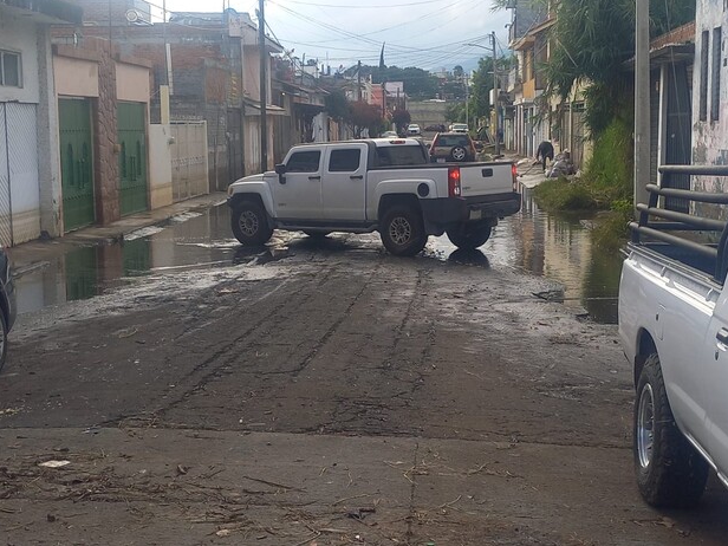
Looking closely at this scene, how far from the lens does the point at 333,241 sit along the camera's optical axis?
19796mm

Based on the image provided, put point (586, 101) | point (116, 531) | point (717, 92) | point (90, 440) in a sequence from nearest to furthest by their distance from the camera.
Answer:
point (116, 531), point (90, 440), point (717, 92), point (586, 101)

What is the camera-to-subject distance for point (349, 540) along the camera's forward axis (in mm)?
5253

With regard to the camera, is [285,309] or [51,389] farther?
[285,309]

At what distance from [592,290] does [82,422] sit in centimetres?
803

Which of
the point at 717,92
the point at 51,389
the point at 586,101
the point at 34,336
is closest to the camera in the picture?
the point at 51,389

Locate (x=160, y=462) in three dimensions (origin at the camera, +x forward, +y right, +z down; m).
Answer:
(6.51, -1.25, 1.16)

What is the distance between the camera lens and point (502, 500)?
5.89 metres

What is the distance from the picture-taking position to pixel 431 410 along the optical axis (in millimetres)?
7799

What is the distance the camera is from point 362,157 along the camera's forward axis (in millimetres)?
18011

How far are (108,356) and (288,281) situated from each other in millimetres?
5066

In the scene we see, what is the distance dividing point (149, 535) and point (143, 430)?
1.99 m

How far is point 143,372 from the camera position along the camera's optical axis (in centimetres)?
913

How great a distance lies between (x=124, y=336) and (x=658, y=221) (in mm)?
5839

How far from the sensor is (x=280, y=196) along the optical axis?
19.0 meters

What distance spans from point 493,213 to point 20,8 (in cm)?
840

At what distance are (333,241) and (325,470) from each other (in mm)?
13573

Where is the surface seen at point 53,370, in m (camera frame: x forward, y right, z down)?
(9.32, -2.72, 0.86)

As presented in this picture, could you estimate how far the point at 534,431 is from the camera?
7.31 metres

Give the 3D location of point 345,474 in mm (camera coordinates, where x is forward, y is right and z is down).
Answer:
(6276, -108, 1192)

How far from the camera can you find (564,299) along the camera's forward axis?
1309cm

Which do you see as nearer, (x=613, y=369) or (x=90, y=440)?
(x=90, y=440)

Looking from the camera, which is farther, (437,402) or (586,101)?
(586,101)
